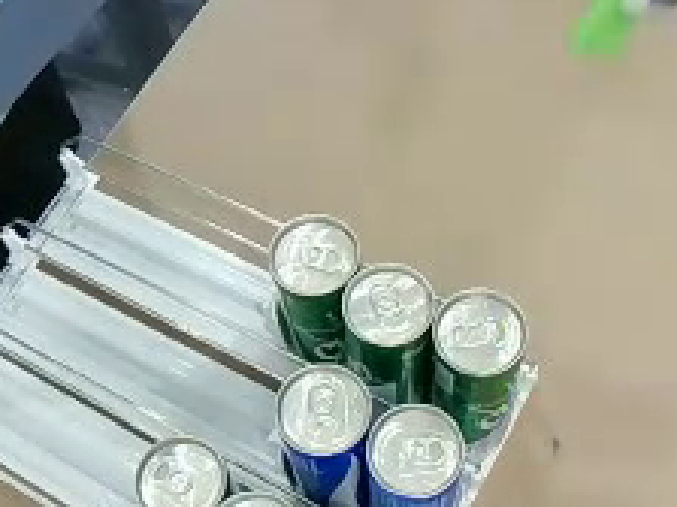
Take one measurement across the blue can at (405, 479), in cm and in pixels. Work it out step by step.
Physical size ≈ 4.7 cm
Opposite edges: (370, 479), (460, 479)
Apparent size = 460 − 370 = 90 px
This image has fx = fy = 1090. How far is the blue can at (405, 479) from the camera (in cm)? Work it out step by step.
Distance from the camera = focal length × physical size / apparent size = 1090 × 4.7 / 90 = 56.9 cm
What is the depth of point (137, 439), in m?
0.725
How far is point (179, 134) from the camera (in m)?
0.828
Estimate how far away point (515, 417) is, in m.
0.696
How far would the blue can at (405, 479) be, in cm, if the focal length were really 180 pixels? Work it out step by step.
Distance from the camera = focal length × physical size / apparent size = 180 × 4.7 / 90 = 9.4 cm
